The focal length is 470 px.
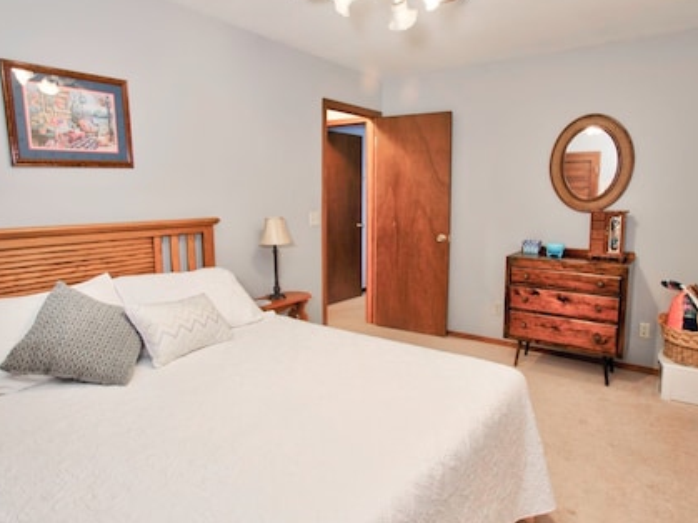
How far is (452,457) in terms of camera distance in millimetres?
1319

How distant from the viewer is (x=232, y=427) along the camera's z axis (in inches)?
57.3

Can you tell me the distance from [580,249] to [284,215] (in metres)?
2.23

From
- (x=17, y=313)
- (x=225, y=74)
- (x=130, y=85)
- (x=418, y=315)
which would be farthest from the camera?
(x=418, y=315)

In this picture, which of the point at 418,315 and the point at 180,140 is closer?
the point at 180,140

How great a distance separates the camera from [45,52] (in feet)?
6.95

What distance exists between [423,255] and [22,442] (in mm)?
3308

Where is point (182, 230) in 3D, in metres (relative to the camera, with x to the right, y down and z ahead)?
(-0.94, -0.18, 2.70)

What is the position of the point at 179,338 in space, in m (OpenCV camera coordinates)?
(-0.72, 0.33, 2.04)

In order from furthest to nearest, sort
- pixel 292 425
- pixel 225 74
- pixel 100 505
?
pixel 225 74
pixel 292 425
pixel 100 505

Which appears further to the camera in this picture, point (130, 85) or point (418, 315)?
point (418, 315)

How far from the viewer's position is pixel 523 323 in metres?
3.35

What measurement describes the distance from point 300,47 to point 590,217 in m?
2.43

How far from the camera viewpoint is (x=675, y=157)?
3.07 meters

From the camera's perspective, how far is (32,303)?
1936 millimetres

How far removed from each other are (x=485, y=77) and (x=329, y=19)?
1583 mm

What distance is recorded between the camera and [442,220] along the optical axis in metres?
4.08

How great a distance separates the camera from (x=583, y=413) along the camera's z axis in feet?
9.13

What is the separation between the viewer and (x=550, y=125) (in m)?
3.51

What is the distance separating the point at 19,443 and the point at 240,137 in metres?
2.11

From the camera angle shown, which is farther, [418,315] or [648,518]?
[418,315]

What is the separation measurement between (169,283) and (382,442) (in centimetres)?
149

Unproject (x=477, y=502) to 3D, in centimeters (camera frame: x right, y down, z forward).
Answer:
(38, 71, 141)
